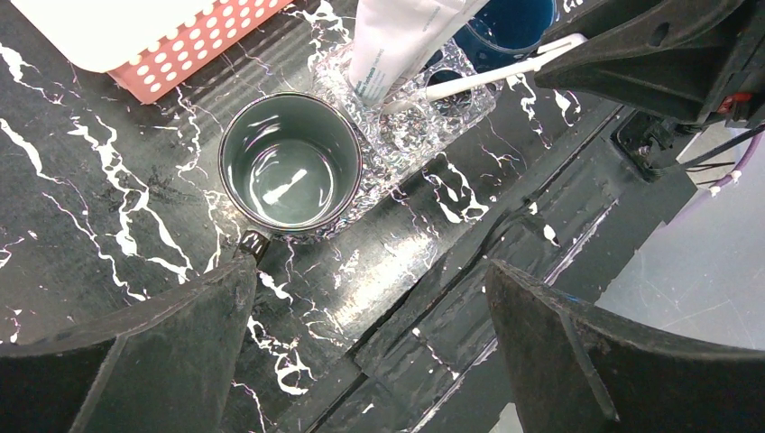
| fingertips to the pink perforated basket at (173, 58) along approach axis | 19 cm. |
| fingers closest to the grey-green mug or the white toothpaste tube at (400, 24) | The white toothpaste tube. |
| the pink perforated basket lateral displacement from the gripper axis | 14 cm left. |
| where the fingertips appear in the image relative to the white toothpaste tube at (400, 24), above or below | Below. |
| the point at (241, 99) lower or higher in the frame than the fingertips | Higher. |
